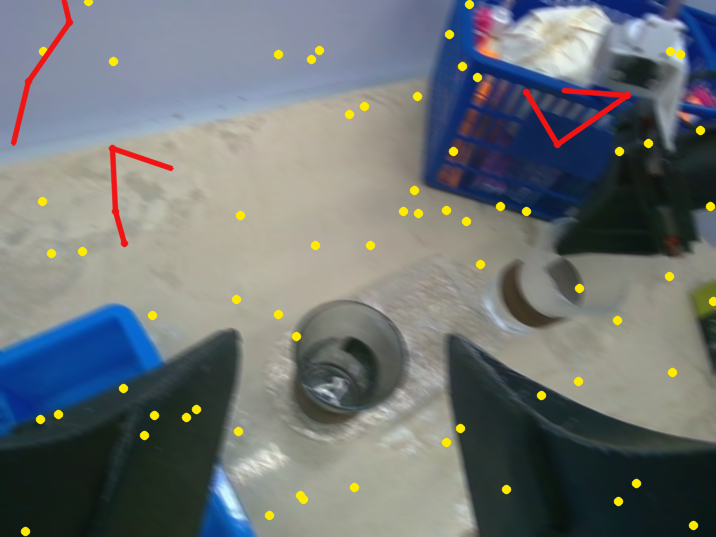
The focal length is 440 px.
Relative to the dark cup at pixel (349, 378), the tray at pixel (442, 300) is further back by 10.8 centimeters.
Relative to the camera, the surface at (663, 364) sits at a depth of 52.3 centimeters.
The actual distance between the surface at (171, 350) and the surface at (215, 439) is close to 29.7 centimeters.
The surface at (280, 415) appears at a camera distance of 38.3 centimeters.
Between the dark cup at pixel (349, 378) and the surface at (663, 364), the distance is 40.2 centimeters.
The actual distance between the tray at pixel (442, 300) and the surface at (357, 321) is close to 17.4 centimeters.
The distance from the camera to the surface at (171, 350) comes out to 38.9 centimeters.
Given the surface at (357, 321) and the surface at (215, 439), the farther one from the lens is the surface at (357, 321).
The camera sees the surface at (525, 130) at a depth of 46.8 centimeters.
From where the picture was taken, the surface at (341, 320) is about 34.0 centimeters away.
